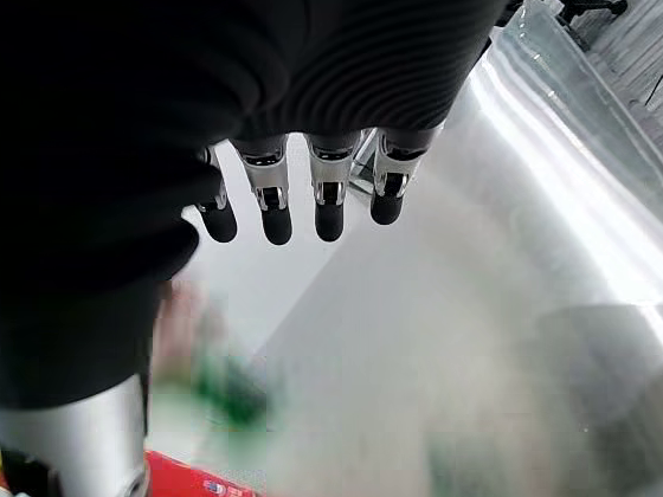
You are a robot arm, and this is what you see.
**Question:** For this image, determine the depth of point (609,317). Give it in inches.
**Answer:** Roughly 6.7 in

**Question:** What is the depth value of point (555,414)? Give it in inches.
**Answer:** Roughly 6.3 in

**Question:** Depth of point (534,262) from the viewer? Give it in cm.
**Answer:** Roughly 23.2 cm

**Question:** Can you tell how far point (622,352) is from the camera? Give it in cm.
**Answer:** Roughly 15.5 cm

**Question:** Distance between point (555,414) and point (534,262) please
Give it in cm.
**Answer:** Roughly 9.9 cm

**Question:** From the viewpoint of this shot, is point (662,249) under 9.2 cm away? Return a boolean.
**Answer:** False

